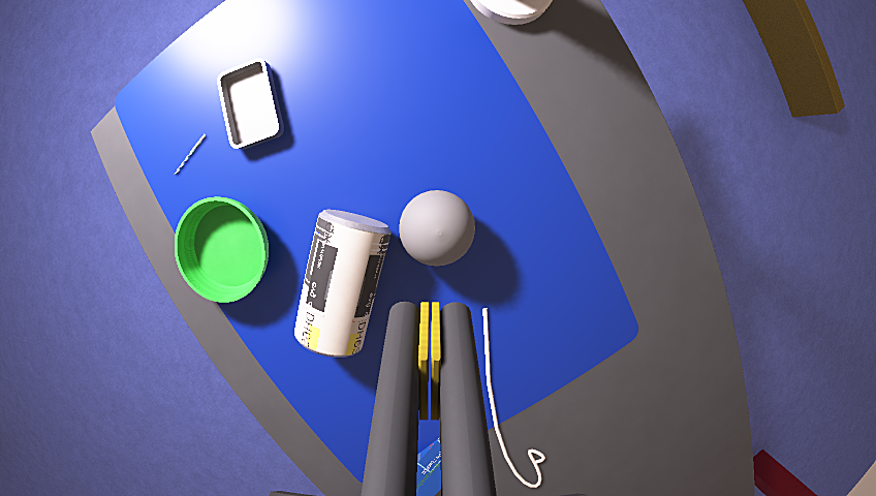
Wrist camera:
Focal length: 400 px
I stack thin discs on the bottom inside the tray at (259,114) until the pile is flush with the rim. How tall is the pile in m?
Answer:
Approximately 0.014 m
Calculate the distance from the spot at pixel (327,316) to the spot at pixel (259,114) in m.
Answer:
Approximately 0.208 m
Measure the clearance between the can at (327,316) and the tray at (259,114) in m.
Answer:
Approximately 0.089 m
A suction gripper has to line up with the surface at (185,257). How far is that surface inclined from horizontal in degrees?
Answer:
Approximately 79 degrees
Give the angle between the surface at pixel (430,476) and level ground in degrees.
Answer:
Approximately 21 degrees
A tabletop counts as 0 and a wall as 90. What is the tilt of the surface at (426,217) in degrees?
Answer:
Approximately 30 degrees
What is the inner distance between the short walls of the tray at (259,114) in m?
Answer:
Approximately 0.074 m
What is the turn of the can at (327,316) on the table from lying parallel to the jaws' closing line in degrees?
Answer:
Approximately 75 degrees
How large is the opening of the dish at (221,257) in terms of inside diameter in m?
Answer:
Approximately 0.096 m
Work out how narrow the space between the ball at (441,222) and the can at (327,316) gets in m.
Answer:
Approximately 0.007 m
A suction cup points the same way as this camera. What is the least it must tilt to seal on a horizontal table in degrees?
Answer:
Approximately 10 degrees
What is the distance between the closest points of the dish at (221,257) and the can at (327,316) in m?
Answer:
Approximately 0.042 m
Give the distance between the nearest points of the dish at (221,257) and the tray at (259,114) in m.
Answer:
Approximately 0.048 m
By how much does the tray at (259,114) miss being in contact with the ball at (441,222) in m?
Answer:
Approximately 0.142 m
